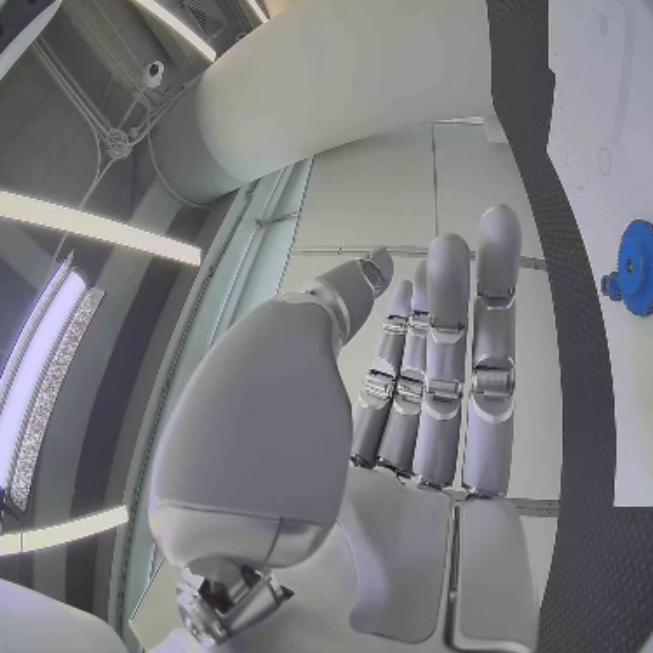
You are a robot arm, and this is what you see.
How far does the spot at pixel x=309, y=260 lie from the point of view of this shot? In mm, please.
1376 mm, roughly.
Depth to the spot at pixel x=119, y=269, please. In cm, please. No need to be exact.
Somewhere near 123 cm.
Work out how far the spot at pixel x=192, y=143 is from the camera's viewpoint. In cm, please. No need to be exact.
Estimated at 130 cm.
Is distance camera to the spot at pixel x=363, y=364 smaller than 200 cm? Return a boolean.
True
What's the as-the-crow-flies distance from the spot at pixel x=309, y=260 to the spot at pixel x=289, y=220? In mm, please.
About 729 mm, straight-line.
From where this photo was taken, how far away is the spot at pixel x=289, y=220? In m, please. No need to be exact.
Roughly 1.94 m.
